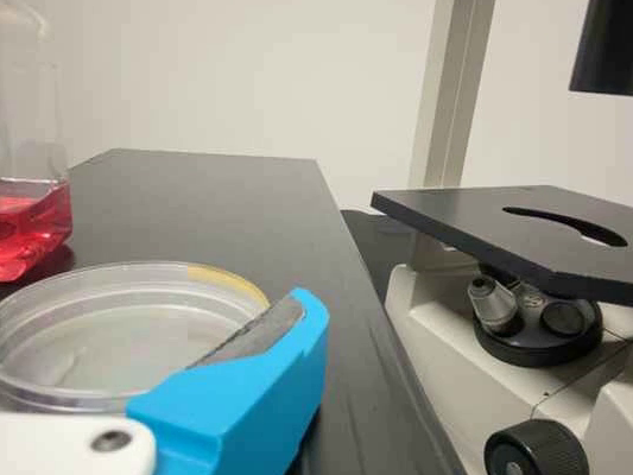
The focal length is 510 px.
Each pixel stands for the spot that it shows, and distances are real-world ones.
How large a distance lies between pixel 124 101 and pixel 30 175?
82.9 cm

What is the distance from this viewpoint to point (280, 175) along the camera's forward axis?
0.538 metres

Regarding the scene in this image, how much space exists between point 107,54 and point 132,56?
4.7 centimetres

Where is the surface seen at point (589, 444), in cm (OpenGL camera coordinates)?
(13.8, -10.5, -26.5)

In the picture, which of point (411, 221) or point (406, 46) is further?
point (406, 46)

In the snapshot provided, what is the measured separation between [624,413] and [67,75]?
105.3 centimetres

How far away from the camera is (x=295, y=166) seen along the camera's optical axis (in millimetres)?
589

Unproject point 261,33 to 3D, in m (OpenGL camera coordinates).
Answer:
(-0.103, 0.381, -0.979)

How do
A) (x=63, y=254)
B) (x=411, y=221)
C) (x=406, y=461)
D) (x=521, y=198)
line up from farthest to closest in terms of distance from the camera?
(x=521, y=198), (x=411, y=221), (x=63, y=254), (x=406, y=461)

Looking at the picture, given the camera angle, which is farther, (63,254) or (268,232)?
(268,232)

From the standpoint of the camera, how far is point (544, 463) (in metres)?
0.258

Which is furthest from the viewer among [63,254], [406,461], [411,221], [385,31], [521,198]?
[385,31]

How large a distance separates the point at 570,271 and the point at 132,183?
35.3 cm

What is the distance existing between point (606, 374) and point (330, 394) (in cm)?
21.1

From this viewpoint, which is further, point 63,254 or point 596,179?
point 596,179

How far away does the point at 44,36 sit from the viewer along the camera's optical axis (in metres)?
0.259

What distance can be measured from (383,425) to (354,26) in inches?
36.87

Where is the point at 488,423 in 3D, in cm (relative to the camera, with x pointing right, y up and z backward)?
(10.8, -11.7, -32.7)

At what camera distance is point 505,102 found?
3.282 ft

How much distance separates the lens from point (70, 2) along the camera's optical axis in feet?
3.146

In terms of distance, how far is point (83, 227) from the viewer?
329 mm

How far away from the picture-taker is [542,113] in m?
0.998

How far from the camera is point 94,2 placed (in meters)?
0.959
